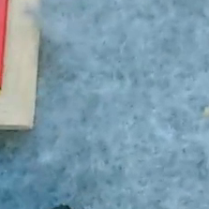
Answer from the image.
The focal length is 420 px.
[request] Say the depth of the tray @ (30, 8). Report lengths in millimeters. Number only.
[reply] 142
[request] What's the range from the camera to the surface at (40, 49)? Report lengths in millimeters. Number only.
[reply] 148
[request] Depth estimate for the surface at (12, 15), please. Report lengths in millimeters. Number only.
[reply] 142
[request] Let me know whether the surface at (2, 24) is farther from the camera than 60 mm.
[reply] yes
